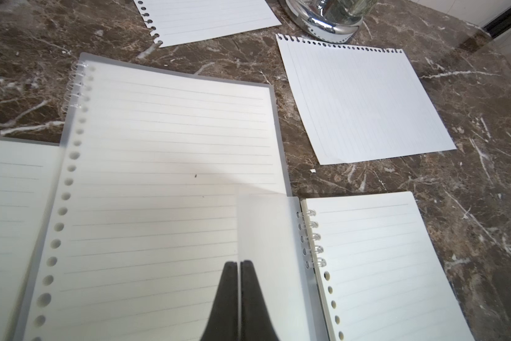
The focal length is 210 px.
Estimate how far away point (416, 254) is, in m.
0.211
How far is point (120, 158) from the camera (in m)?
0.164
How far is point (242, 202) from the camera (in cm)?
17.9
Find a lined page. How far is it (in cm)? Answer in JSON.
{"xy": [194, 5], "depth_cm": 25.9}
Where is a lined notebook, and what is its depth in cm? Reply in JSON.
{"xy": [172, 139], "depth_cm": 18.2}
